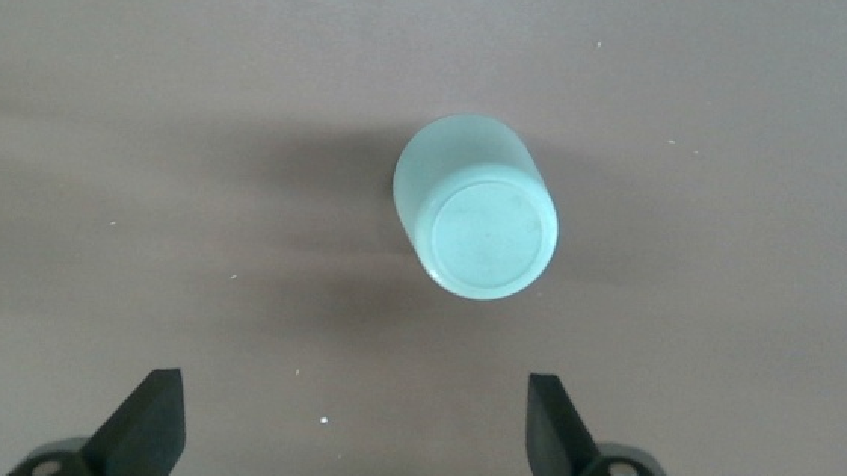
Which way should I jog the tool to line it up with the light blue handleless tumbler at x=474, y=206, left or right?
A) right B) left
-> A)
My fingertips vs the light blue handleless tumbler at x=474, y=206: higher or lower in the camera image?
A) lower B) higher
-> A)
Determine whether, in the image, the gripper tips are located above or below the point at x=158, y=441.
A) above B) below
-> A)
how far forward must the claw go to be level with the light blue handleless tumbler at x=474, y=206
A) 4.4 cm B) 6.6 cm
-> B)
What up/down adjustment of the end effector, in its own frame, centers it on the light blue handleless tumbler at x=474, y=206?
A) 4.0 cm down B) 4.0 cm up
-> B)
